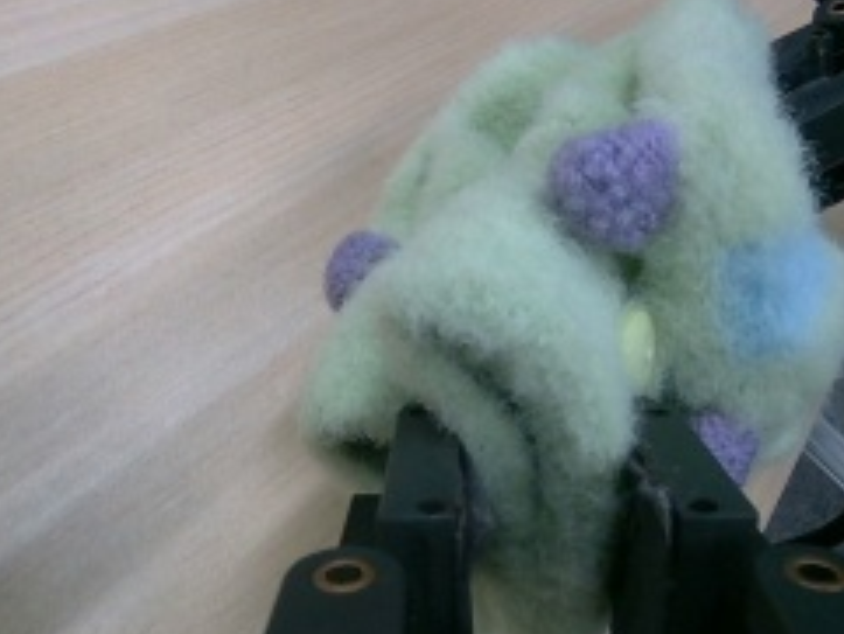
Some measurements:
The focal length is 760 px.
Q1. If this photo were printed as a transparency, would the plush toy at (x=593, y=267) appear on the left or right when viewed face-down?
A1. left

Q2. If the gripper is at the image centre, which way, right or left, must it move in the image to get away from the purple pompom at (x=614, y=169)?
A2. left

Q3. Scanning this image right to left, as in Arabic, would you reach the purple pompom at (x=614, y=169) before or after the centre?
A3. before

